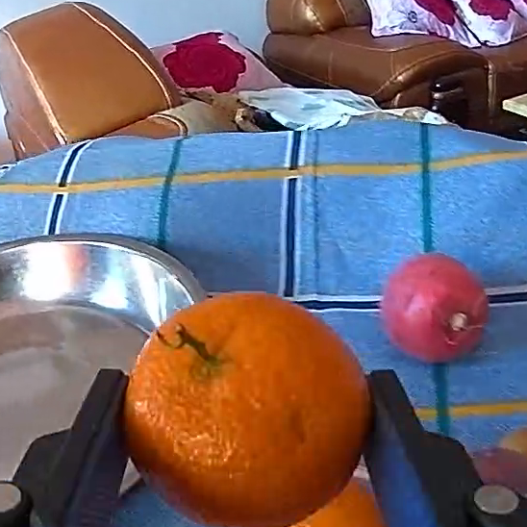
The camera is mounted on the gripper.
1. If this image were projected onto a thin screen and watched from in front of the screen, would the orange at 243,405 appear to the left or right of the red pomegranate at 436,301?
left
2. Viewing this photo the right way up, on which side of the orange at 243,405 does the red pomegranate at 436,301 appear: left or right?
right
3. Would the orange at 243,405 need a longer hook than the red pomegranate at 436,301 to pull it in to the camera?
no
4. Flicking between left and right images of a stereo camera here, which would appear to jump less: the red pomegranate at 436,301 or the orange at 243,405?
the red pomegranate
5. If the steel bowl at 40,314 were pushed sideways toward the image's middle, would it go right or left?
right
